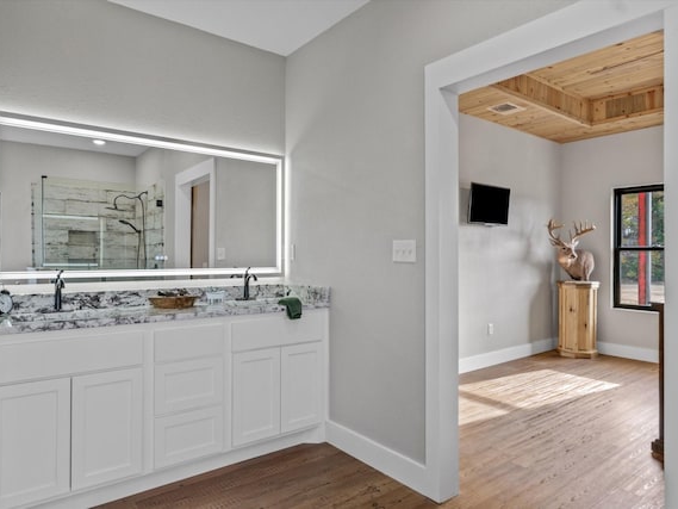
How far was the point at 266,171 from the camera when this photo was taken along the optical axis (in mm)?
3430

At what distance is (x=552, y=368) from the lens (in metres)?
4.78

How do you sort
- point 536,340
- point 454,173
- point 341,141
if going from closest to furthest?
1. point 454,173
2. point 341,141
3. point 536,340

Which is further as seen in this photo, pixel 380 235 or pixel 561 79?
pixel 561 79

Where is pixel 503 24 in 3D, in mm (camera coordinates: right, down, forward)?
(705, -988, 1979)

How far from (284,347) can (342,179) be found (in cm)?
111

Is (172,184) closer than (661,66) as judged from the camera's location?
Yes

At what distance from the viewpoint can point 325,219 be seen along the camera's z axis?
3.07 meters

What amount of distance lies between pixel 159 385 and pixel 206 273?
940 mm

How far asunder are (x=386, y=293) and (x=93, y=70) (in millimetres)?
2140

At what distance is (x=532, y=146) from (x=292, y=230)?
3487 mm

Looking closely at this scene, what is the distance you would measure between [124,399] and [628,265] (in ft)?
18.0

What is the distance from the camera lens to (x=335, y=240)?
2.99 metres

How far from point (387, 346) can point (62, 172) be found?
211cm

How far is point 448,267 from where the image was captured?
2.29 metres

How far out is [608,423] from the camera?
327 cm

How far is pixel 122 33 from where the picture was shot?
2.76m

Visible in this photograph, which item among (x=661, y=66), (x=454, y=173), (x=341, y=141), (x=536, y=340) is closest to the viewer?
(x=454, y=173)

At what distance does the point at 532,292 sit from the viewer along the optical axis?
544cm

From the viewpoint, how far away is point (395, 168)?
254 centimetres

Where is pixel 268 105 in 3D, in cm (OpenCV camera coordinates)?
(-52, -110, 340)

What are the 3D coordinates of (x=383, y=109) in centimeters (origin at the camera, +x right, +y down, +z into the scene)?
(25, -83, 263)

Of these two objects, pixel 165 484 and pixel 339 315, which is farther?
pixel 339 315
